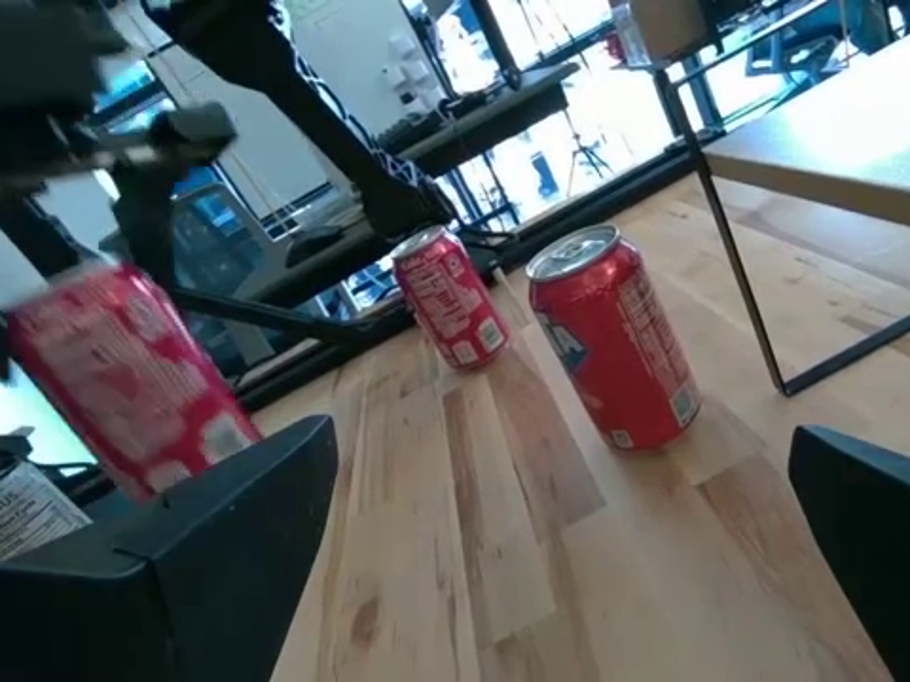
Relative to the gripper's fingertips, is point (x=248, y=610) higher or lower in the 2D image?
Lower.
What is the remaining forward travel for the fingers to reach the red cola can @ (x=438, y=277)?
Roughly 41.3 centimeters.
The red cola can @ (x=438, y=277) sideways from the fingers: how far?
Left by 8.1 centimeters.
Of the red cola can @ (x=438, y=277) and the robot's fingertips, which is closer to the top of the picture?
The red cola can @ (x=438, y=277).
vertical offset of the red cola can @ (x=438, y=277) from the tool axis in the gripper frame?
Down by 7.6 centimeters.
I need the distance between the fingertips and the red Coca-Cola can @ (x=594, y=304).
Roughly 20.9 centimeters.
